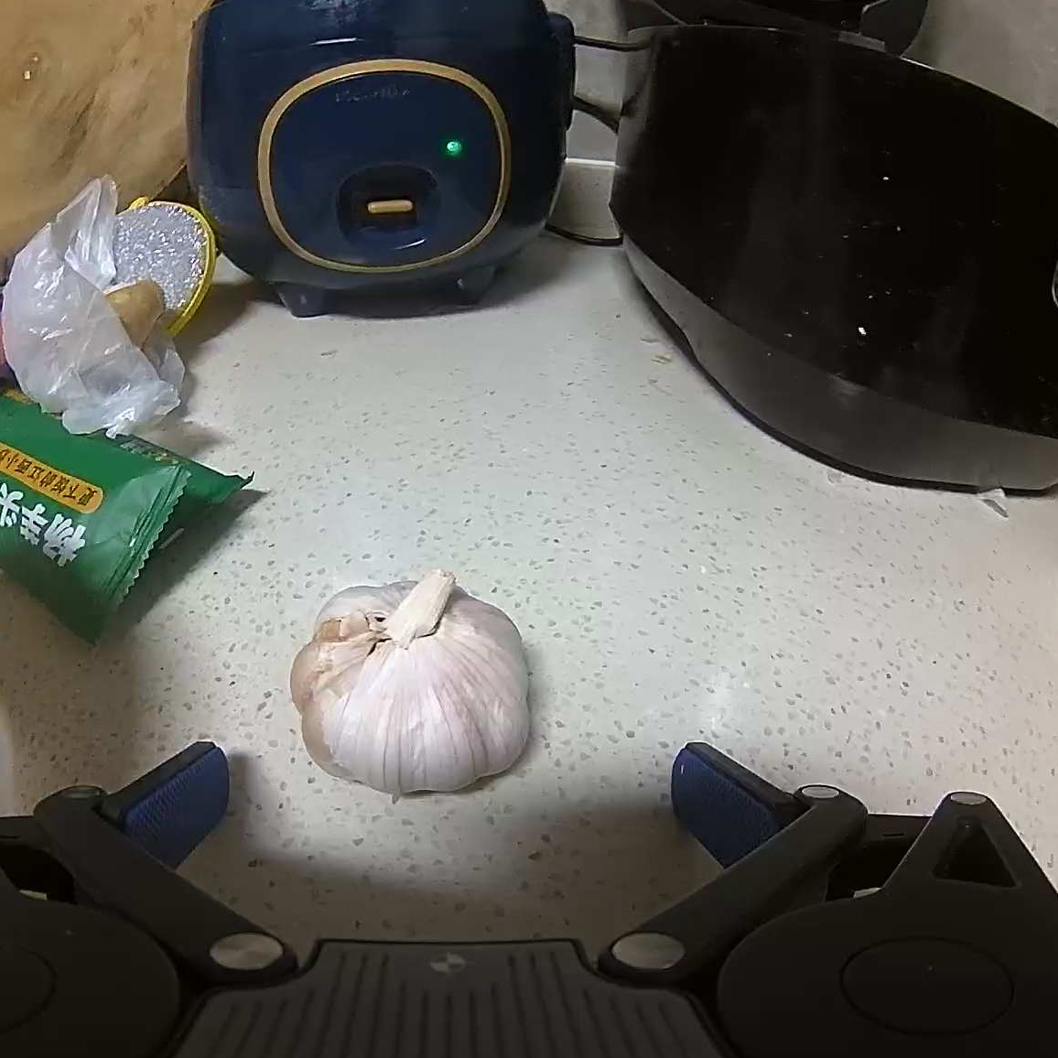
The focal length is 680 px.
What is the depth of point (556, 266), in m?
0.41
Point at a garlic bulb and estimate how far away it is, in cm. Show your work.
Pixel: (411, 690)
Edge pixels: (297, 709), (528, 666)
Span in pixels = √((528 − 297)² + (709 − 666)²) = 235 px
True span ≈ 5.2 cm
Distance from the camera = focal length × true span / span in pixels = 680 × 5.2 / 235 = 15.0 cm
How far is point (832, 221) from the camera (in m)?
0.18
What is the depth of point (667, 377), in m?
0.30
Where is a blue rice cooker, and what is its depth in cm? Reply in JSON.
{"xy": [383, 135], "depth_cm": 25.0}
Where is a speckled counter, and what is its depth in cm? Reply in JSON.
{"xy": [621, 539], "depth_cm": 21.3}
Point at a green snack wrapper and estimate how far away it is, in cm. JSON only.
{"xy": [71, 519], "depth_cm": 18.3}
